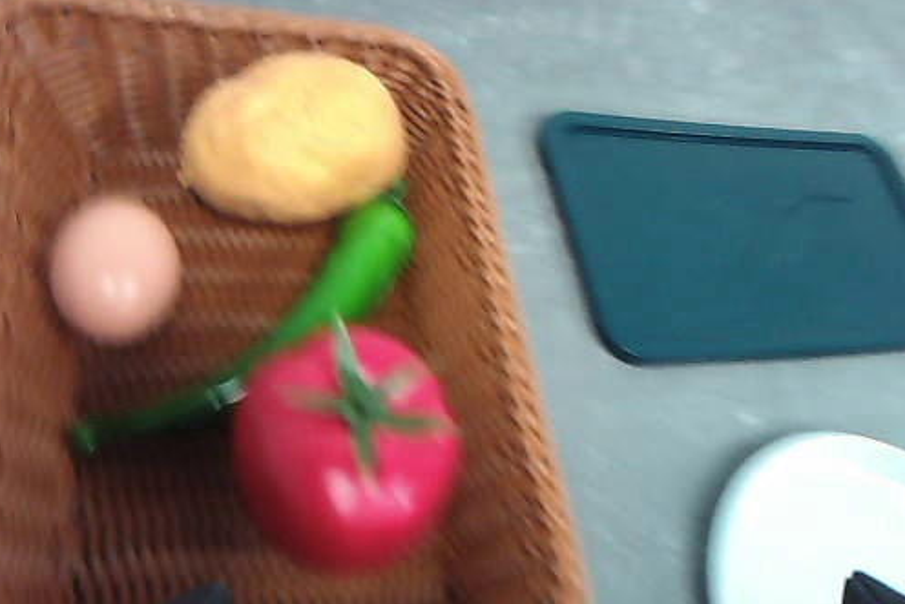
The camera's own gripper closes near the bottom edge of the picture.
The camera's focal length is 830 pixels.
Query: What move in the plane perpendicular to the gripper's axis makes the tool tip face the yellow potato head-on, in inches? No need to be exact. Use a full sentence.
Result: For the TCP to aim directly at the yellow potato, the required in-plane correction is 4 inches left and 2 inches up.
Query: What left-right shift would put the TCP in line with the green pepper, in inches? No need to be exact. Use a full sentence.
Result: The left/right displacement of the green pepper relative to the tool tip is 4 inches left.
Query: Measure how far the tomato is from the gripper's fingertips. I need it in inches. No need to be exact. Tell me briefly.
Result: The tomato sits 6 inches from the gripper's fingertips.
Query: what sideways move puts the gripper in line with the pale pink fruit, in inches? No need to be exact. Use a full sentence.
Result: Measured sideways from the fingers, the position of the pale pink fruit is 6 inches left.
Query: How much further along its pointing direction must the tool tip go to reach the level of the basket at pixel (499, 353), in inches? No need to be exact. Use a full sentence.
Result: Looking down the gripper's axis, the fingertips are behind the basket by 8 inches.
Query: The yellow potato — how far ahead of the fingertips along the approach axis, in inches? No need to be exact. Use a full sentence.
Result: Counting only the direction the gripper points, the yellow potato is ahead of the jaw tips by 9 inches.
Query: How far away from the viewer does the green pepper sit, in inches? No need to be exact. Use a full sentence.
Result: Relative to the camera, the green pepper sits at a depth of 13 inches.
